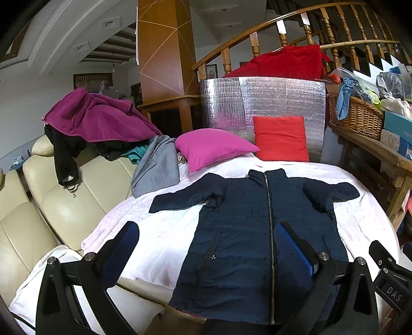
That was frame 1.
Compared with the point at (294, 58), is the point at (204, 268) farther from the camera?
No.
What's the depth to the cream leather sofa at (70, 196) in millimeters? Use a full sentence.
Relative to the camera, the cream leather sofa at (70, 196) sits at a depth of 453 millimeters.
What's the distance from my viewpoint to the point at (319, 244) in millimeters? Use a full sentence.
The distance between the lens and the point at (319, 244) is 321 millimeters.
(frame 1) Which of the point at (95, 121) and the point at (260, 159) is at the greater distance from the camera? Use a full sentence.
Comparing how far the point at (95, 121) and the point at (260, 159) are from the camera, the farther is the point at (260, 159).
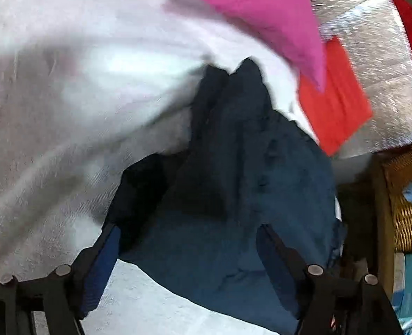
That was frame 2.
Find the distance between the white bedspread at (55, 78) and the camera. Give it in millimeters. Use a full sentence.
The white bedspread at (55, 78) appears at a camera distance of 143 millimeters.
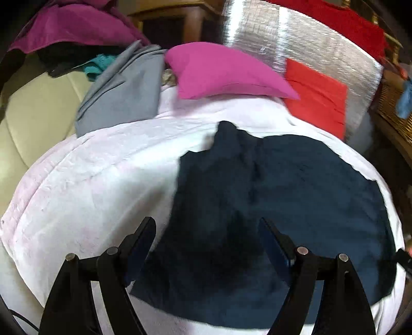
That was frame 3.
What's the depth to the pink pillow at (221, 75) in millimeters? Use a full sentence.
The distance between the lens and the pink pillow at (221, 75) is 334 millimeters.
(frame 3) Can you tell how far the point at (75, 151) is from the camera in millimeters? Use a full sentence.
The point at (75, 151) appears at a camera distance of 282 millimeters.
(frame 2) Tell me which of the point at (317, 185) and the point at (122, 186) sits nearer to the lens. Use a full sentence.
From the camera's viewpoint, the closer of the point at (317, 185) and the point at (122, 186) is the point at (122, 186).
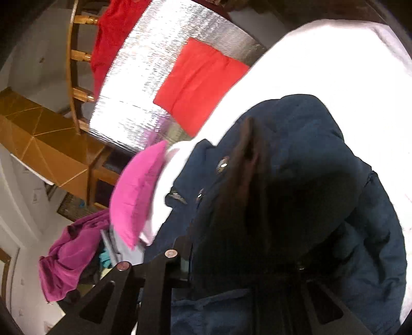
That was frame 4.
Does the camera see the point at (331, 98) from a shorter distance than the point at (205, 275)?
No.
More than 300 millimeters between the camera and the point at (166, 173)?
Yes.
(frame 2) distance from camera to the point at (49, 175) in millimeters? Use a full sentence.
The distance between the lens and the point at (49, 175) is 129 millimeters.
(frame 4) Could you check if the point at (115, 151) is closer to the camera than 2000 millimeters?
Yes.
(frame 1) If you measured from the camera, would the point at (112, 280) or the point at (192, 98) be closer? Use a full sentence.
Of the point at (112, 280) and the point at (192, 98), the camera is closer to the point at (112, 280).
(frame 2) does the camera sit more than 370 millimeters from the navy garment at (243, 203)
No.
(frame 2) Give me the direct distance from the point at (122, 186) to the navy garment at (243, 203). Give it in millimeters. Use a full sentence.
The Euclidean distance from the point at (122, 186) to the navy garment at (243, 203) measures 100 millimeters.
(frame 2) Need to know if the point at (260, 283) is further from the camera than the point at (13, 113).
Yes.
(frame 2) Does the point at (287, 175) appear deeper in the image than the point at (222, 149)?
Yes.
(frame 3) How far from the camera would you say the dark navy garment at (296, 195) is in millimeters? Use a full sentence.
The camera sees the dark navy garment at (296, 195) at a depth of 170 millimeters.
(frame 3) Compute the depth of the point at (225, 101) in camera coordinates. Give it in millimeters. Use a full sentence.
The camera sees the point at (225, 101) at a depth of 440 millimeters.
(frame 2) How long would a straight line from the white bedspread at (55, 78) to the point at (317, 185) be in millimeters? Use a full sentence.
Measured in 3D, the distance from the white bedspread at (55, 78) to the point at (317, 185) is 350 millimeters.
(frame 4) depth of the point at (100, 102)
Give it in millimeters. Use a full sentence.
The point at (100, 102) appears at a camera distance of 685 millimeters.
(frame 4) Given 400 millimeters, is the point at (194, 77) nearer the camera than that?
No.
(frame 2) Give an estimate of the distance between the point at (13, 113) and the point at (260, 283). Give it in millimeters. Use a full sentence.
The real-world distance between the point at (13, 113) and the point at (260, 283) is approximately 257 millimeters.
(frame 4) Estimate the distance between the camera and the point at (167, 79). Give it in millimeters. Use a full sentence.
The distance between the lens and the point at (167, 79) is 647 millimeters.
